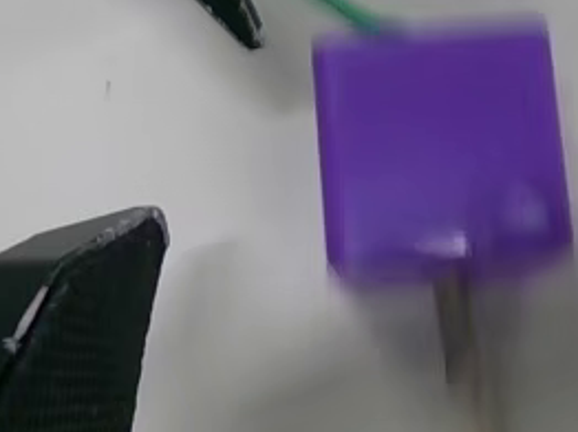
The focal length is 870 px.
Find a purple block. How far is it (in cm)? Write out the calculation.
Location: (435, 122)
Edges: (431, 30), (452, 272)
Apparent size = sqrt((452 - 431)^2 + (272 - 30)^2) = 243 px
Real size: about 2.8 cm
Distance from the camera = focal length * real size / apparent size = 870 * 2.8 / 243 = 10.0 cm
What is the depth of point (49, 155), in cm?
12.4
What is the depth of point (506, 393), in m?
0.113
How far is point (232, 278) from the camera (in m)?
0.119
